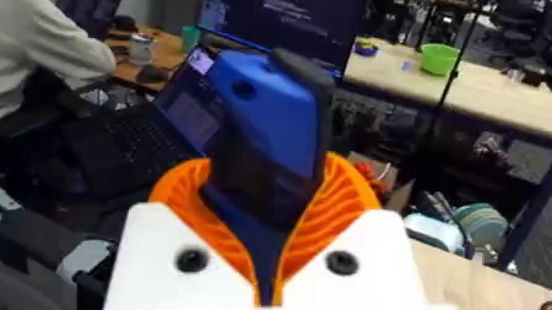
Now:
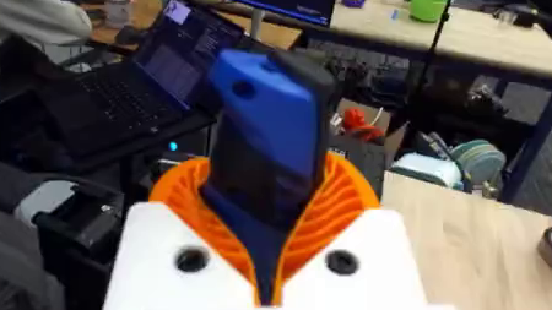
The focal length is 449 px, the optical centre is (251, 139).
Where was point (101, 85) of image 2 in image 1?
[123, 127]
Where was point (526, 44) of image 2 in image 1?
[533, 103]
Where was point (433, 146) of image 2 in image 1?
[437, 207]
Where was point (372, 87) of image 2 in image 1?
[380, 133]
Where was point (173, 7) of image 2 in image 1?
[197, 57]
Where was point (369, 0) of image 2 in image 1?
[382, 50]
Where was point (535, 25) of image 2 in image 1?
[542, 83]
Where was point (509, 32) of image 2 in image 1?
[516, 90]
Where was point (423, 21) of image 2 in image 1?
[433, 74]
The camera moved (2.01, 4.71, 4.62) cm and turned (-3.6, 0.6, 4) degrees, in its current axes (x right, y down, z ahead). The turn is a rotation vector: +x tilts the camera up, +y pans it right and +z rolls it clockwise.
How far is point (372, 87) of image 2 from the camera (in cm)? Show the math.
Same point in image 1: (380, 133)
Lens distortion: small
Corrected for the turn = (380, 133) rotated by (3.6, -0.6, -4) degrees = (374, 96)
Parallax in y = 96 - 87 = 9 px, too small to triangulate
Depth ≈ 270.8 cm
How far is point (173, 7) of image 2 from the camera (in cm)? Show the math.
Same point in image 1: (197, 57)
Lens distortion: small
Corrected for the turn = (197, 57) rotated by (3.6, -0.6, -4) degrees = (185, 32)
Parallax in y = 32 - 7 = 25 px
Pixels from centre = 32 - 139 = -107 px
Depth = (focal length · move down - pixels from centre · move ahead) / parallax = (449 · 4.71 - (-107) · 4.62) / 25 = (2114.79 - (-494.34)) / 25 = 2609.13 / 25 = 104.4 cm
